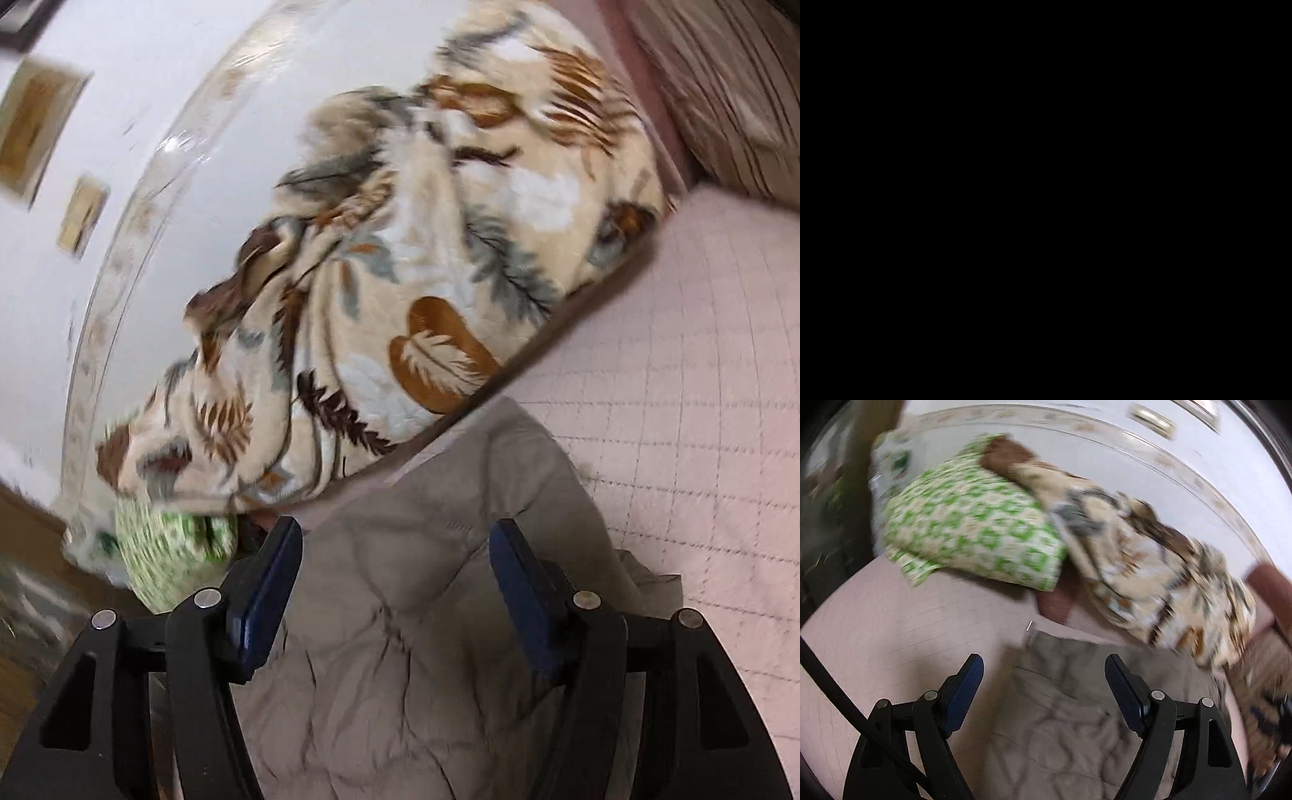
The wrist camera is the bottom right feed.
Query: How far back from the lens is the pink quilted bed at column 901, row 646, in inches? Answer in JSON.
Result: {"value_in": 11}
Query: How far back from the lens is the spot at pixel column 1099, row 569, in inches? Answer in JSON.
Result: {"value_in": 15}
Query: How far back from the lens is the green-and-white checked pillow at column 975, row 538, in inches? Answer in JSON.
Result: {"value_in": 13}
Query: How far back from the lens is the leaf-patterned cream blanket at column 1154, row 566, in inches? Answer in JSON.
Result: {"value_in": 17}
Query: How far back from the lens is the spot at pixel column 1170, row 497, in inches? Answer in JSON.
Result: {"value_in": 20}
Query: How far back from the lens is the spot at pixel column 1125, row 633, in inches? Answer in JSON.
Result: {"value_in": 19}
